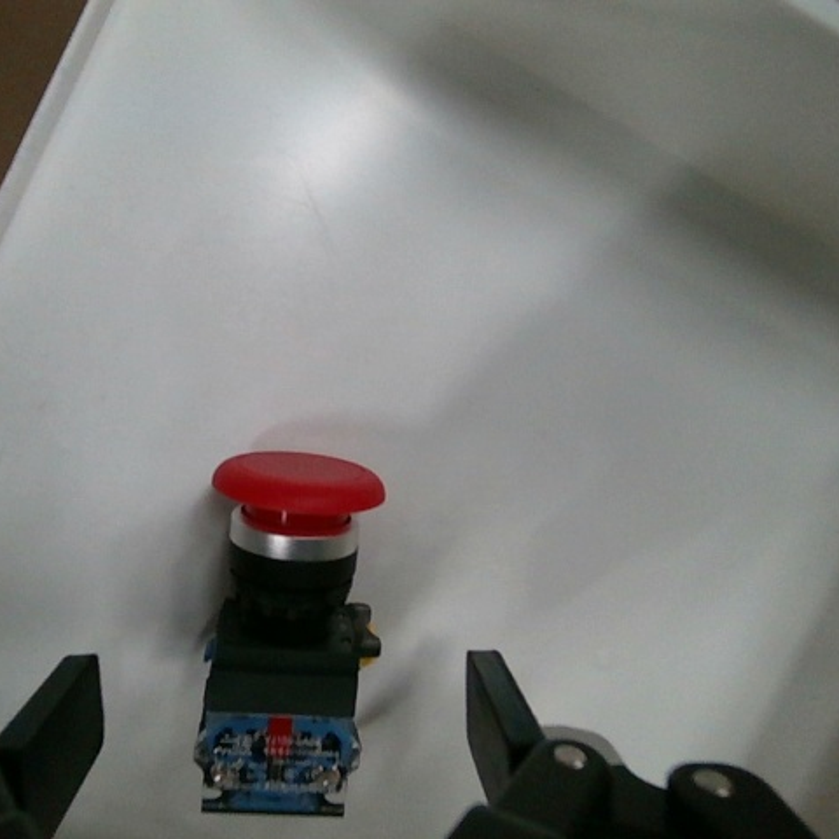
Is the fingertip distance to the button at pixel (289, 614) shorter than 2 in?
Yep
